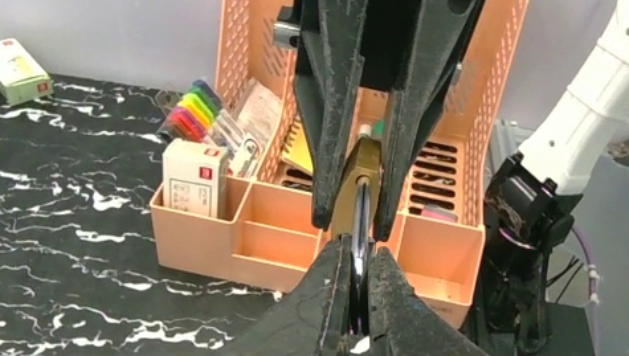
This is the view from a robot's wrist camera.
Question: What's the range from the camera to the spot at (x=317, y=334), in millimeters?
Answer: 84

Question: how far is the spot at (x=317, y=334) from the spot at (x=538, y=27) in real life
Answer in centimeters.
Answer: 78.0

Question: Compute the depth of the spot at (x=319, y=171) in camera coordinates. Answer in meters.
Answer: 0.184

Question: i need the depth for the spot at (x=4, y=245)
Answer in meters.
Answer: 0.623

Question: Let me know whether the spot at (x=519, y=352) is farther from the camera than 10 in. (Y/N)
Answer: Y.

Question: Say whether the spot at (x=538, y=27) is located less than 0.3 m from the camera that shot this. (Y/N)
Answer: N.

